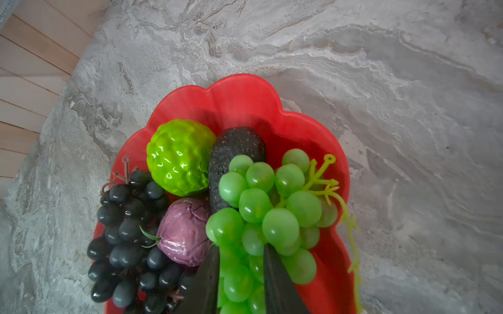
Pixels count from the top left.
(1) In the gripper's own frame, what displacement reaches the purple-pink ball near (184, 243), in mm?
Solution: Left 44 mm, down 39 mm and forward 37 mm.
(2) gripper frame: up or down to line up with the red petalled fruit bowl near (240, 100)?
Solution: Up.
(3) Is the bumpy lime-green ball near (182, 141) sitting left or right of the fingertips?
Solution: Left.
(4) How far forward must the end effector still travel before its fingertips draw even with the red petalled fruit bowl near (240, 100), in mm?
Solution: 120 mm.
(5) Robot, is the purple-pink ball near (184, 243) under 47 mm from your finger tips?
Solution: No.
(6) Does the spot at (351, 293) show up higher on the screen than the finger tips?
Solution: No.
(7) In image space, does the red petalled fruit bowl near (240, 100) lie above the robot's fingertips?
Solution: Yes.
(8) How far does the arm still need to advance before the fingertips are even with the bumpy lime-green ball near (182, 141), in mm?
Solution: 83 mm.
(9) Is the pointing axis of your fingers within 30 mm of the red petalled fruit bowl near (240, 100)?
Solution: No.
